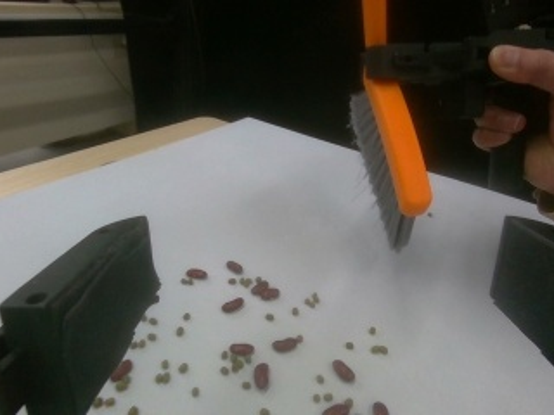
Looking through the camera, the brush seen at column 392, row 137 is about 253 mm away.
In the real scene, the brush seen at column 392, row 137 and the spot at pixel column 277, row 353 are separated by 162 mm, point to point.
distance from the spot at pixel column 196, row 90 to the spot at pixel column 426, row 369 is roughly 1323 mm
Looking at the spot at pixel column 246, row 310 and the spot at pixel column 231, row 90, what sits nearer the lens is the spot at pixel column 246, row 310.
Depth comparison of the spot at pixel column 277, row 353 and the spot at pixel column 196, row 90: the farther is the spot at pixel column 196, row 90.
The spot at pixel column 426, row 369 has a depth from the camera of 242 mm.
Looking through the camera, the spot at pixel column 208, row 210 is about 389 mm away.
